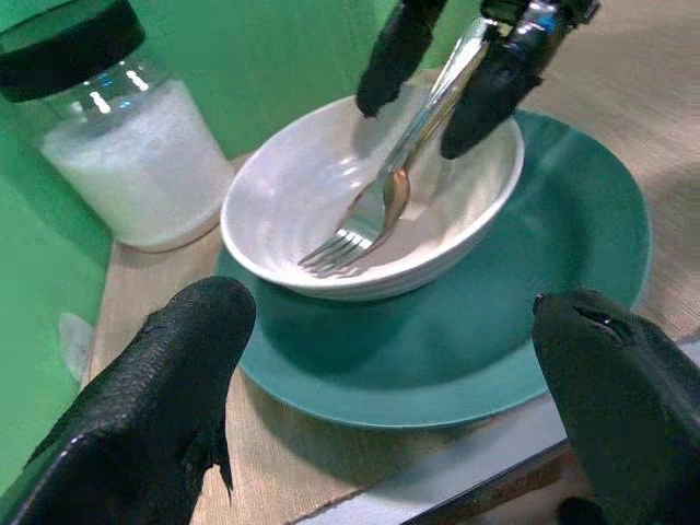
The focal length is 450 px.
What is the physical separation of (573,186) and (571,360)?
0.18 metres

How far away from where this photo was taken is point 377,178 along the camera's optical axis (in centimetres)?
25.9

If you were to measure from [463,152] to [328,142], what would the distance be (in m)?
0.12

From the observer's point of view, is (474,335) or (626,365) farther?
(474,335)

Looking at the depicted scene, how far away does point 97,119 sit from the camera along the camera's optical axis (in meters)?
0.26

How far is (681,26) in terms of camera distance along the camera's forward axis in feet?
1.14

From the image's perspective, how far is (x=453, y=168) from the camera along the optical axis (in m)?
0.25

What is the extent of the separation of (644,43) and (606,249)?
0.802 feet

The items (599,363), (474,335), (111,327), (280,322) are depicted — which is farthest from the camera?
(111,327)

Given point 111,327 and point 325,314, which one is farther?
point 111,327

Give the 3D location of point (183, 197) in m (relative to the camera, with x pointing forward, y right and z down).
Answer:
(0.315, -0.120, -0.047)

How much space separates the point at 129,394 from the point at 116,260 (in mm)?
312

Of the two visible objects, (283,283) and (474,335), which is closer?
(283,283)

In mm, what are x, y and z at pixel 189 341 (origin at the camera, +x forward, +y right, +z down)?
(70, -26, 12)

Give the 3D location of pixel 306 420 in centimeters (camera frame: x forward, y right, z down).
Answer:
(21.3, -2.2, 7.5)

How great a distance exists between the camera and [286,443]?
209 mm

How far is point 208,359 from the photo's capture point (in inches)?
2.97

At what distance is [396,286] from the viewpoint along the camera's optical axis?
0.19 meters

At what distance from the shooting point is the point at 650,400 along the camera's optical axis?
0.07m

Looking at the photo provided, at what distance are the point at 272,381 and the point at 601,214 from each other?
0.18 m

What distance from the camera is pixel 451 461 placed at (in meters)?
0.19

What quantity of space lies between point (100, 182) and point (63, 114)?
0.04 meters

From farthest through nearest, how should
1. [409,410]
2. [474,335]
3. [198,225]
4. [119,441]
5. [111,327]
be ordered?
[198,225]
[111,327]
[474,335]
[409,410]
[119,441]
